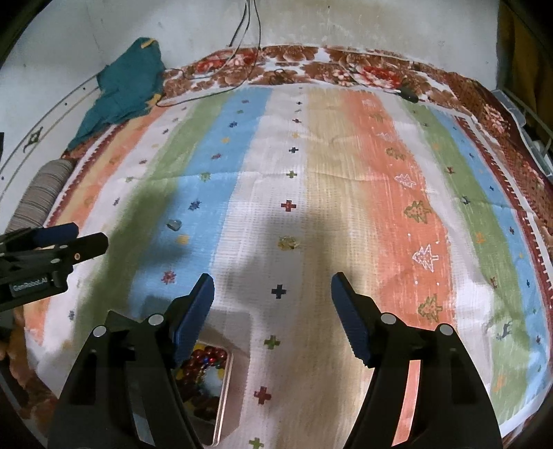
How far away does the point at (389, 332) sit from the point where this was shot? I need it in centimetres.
The distance from the camera to the point at (389, 332) is 6.4 centimeters.
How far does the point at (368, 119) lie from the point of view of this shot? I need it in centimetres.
The z-distance from the camera to the point at (368, 119) is 39.9 centimeters.
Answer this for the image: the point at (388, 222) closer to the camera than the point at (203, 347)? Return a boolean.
False
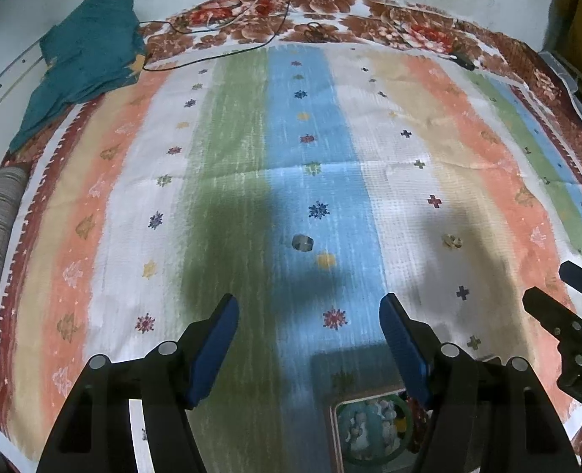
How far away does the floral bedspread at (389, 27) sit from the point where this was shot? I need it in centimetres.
The distance from the camera to the floral bedspread at (389, 27) is 52.8 centimeters.
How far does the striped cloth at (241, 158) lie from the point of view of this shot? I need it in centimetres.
The z-distance from the camera to the striped cloth at (241, 158) is 31.5 centimeters.
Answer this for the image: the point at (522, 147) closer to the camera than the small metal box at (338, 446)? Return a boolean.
False
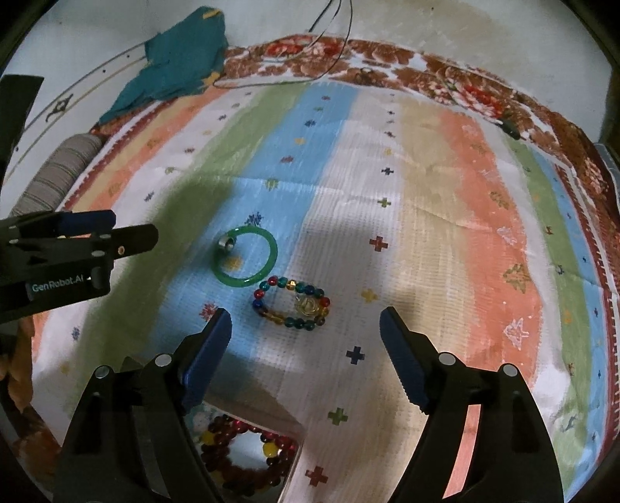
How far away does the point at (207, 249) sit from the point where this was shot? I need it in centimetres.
The distance from the camera to the point at (207, 249) is 24.9 centimeters.
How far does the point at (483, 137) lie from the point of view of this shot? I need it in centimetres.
The z-distance from the camera to the point at (483, 137) is 37.0 centimeters.
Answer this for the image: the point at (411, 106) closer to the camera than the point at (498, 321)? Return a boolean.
False
